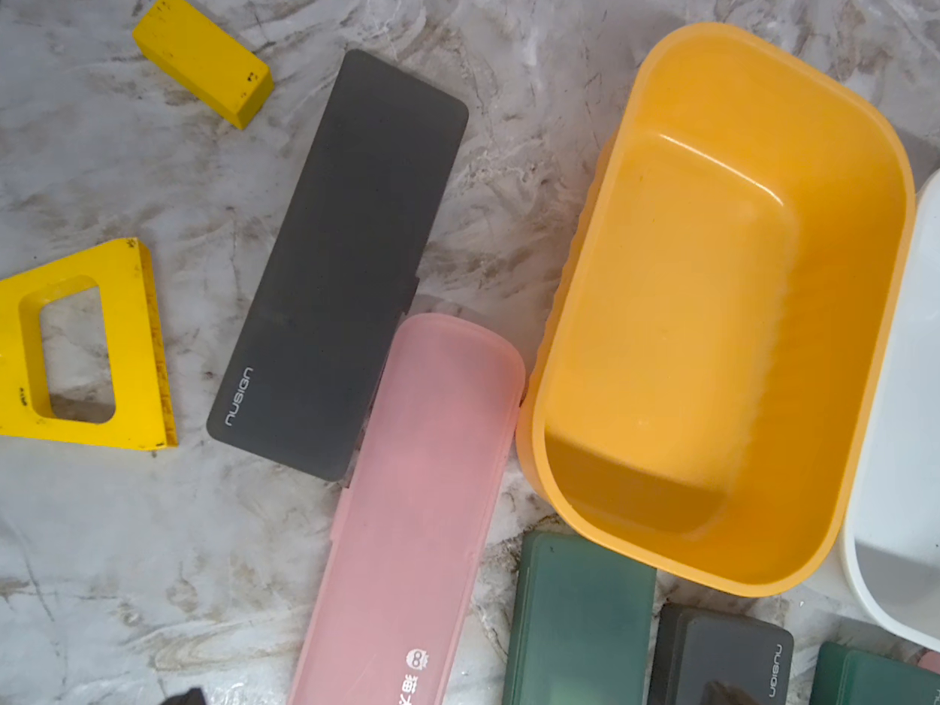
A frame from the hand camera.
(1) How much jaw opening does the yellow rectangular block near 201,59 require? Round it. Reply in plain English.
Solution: The yellow rectangular block near 201,59: about 3 cm.
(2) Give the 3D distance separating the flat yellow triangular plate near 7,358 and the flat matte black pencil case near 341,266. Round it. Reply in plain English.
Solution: Straight line: 16 cm.
